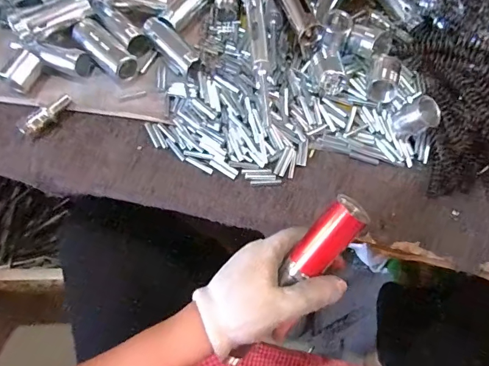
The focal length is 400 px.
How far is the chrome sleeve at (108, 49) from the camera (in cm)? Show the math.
Opposite edges: (76, 23), (133, 77)
Actual size: about 7.7 cm
Size in the image = sqrt((133 - 76)^2 + (77 - 23)^2) = 79 px
Distance = focal length * actual size / size in the image = 400 * 7.7 / 79 = 39.0 cm
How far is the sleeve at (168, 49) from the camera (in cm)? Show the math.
Opposite edges: (145, 21), (192, 67)
Actual size: about 6.6 cm
Size in the image = sqrt((192 - 145)^2 + (67 - 21)^2) = 66 px
Distance = focal length * actual size / size in the image = 400 * 6.6 / 66 = 40.0 cm
